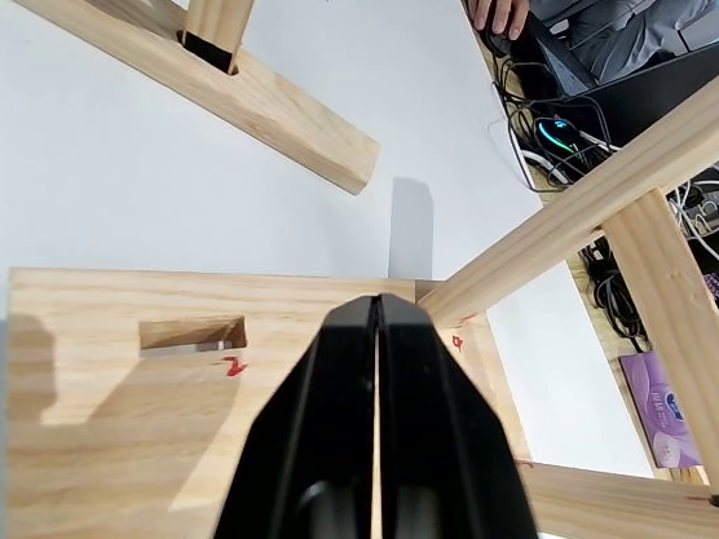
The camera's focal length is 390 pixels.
the board at [107, 453] z-depth (centimetres) = 11.5
the spot at pixel [477, 144] z-depth (centimetres) = 39.6
the spot at pixel [623, 446] z-depth (centimetres) = 34.1
the spot at pixel [506, 207] z-depth (centimetres) = 38.2
